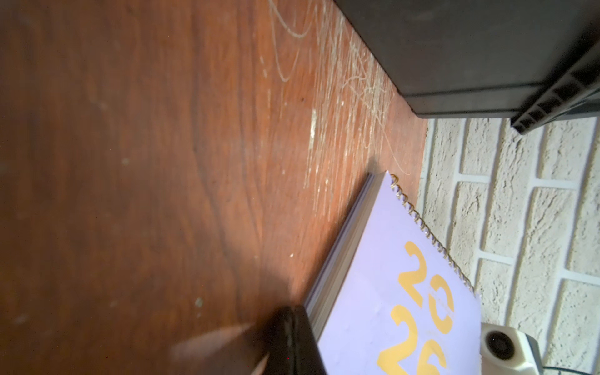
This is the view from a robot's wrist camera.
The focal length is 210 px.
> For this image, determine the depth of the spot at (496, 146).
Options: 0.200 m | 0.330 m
0.330 m
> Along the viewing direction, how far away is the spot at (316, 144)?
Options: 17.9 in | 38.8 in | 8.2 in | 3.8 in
3.8 in
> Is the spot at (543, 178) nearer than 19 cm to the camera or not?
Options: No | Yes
No
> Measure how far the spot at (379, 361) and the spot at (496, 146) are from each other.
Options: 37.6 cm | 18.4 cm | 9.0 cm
37.6 cm
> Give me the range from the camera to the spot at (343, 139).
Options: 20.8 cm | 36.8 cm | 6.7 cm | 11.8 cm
11.8 cm
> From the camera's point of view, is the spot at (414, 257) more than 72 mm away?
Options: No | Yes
Yes
